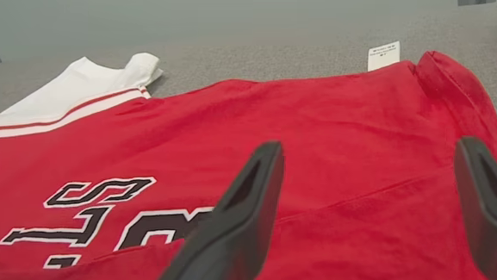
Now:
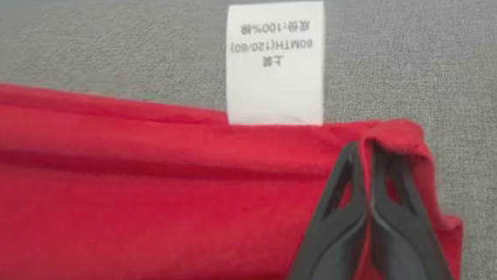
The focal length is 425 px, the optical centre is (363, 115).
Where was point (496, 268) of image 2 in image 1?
out of view
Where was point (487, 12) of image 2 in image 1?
[474, 14]
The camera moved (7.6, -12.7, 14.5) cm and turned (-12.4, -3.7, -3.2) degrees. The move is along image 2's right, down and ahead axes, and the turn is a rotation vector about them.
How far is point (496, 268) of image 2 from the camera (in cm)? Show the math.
Same point in image 1: out of view, so can't triangulate
Depth by eye ≈ 14.4 cm
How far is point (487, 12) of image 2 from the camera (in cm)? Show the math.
Same point in image 1: (474, 14)
Lens distortion: small
Without the rotation = (474, 14) rotated by (12.4, 3.7, 3.2) degrees = (523, -85)
Shift in y = -85 - 12 = -97 px
Pixels from centre = -85 - 115 = -200 px
Depth = (focal length · move down - pixels from centre · move ahead) / shift = (425 · (-12.7) - (-200) · 14.5) / (-97) = (-5397.5 - (-2900)) / (-97) = -2497.5 / (-97) = 25.7 cm
